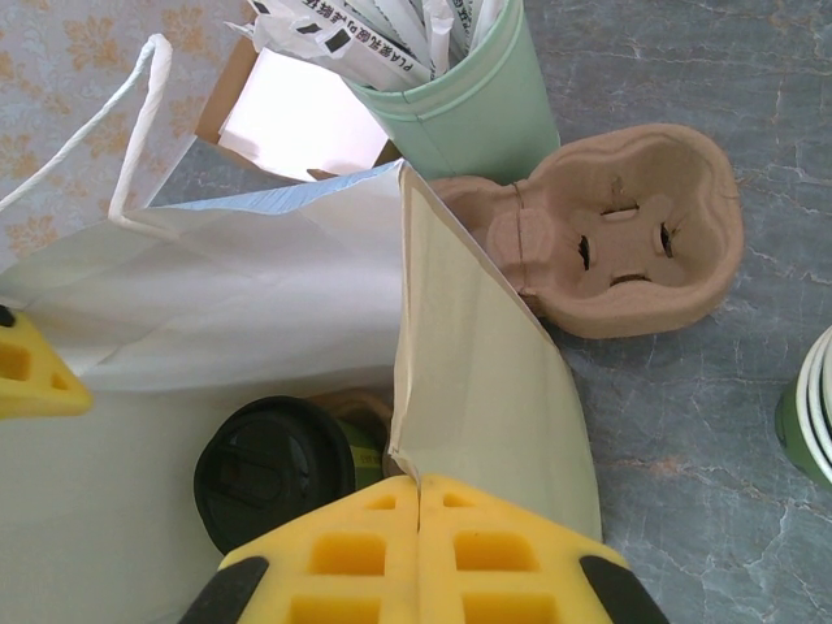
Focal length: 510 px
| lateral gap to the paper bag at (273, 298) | Left 56mm. |
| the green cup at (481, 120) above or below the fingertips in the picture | Above. |
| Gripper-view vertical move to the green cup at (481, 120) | Up. |
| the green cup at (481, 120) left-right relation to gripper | Right. |
